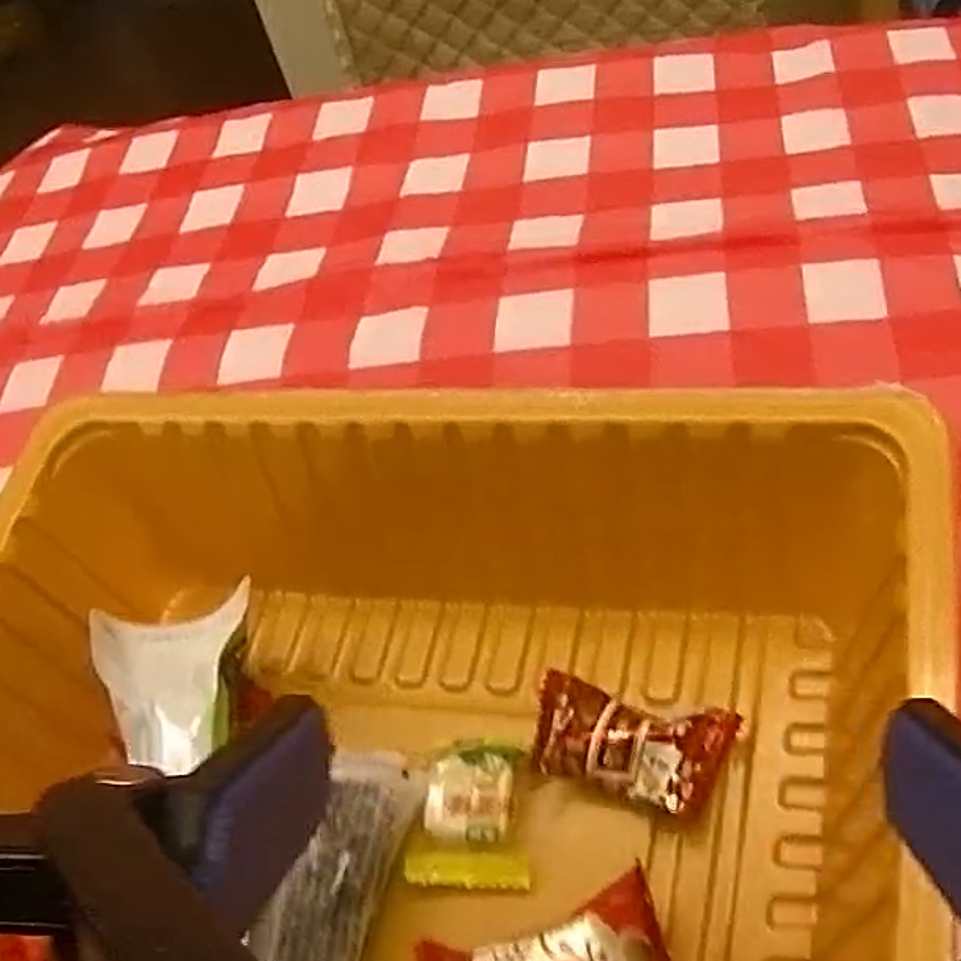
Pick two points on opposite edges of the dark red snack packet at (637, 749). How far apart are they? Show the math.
Actual size ≈ 4.8 cm
Edges: (537, 727), (718, 768)
Size in the image = √((718 − 537)² + (768 − 727)²) = 186 px
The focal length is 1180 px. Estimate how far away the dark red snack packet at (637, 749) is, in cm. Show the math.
Depth = focal length × actual size ÷ size in the image = 1180 × 4.8 ÷ 186 = 30.5 cm
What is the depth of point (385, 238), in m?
0.47
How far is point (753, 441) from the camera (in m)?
0.29
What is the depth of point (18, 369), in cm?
46.0
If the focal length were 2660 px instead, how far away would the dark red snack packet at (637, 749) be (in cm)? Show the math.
Depth = focal length × actual size ÷ size in the image = 2660 × 4.8 ÷ 186 = 68.6 cm
